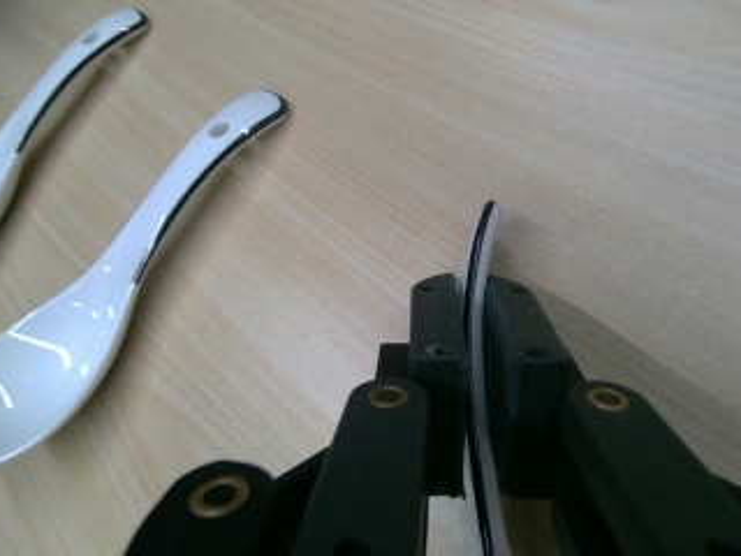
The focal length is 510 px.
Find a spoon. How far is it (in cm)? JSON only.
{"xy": [17, 392], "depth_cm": 14.0}
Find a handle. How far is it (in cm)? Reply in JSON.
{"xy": [251, 114], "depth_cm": 14.8}
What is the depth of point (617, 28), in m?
0.121
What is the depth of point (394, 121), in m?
0.138
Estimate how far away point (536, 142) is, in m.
0.121
